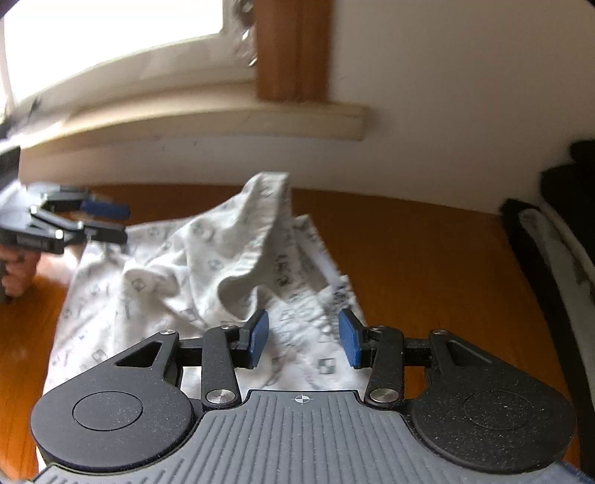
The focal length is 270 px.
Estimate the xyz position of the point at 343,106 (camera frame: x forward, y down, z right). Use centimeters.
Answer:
(24.9, -13.5, 4.6)

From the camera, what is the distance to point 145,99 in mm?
293

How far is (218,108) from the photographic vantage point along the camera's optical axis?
246mm

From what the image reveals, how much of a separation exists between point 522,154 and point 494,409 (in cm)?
34.3

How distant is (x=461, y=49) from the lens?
0.651ft

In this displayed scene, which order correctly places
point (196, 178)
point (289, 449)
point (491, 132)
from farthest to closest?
1. point (196, 178)
2. point (491, 132)
3. point (289, 449)

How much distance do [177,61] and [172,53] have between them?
0.02 metres

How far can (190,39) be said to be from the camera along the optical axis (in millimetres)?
280

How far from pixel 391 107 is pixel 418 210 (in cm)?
13.0

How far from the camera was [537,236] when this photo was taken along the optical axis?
0.25m

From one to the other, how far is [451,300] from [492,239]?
0.13 metres

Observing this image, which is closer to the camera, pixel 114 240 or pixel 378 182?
pixel 114 240

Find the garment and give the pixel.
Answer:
(185,260)

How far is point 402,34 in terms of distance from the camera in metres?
0.20

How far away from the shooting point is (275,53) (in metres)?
0.23

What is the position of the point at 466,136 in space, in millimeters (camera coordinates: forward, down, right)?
(253, -119, 189)

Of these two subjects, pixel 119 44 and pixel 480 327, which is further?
pixel 119 44

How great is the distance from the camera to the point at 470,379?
2.14 inches
